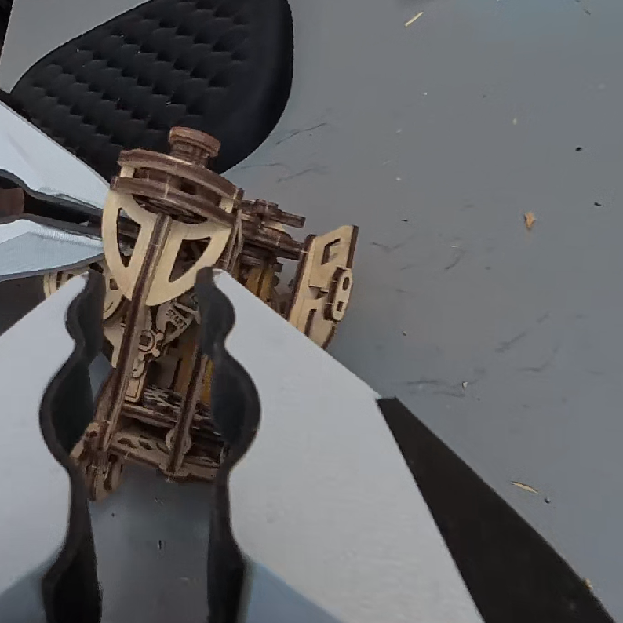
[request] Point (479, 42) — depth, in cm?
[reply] Roughly 27.0 cm.
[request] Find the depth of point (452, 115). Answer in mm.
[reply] Roughly 259 mm.
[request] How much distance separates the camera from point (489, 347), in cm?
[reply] Roughly 21.4 cm.
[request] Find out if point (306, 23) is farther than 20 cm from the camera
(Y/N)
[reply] Y.
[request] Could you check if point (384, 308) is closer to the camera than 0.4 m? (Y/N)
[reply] Y.
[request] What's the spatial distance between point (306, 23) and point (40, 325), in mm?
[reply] Roughly 253 mm.
